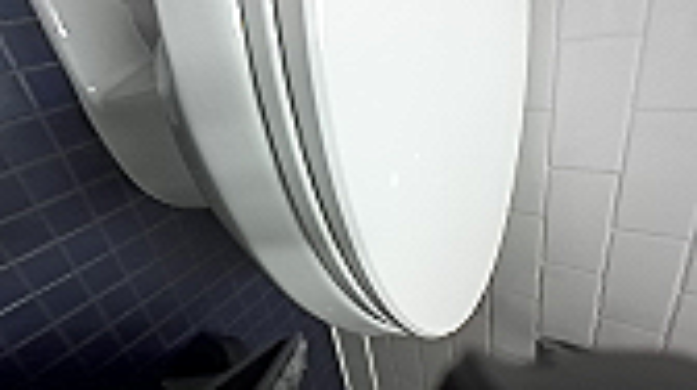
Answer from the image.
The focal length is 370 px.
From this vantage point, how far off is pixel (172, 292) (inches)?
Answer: 25.1 in
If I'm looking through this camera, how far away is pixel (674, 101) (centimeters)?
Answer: 38.6 cm
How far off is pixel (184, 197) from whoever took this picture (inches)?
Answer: 21.8 in
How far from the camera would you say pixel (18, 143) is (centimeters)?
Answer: 45.2 cm
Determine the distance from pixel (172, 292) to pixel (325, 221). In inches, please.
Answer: 20.5 in
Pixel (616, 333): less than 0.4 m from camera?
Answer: No
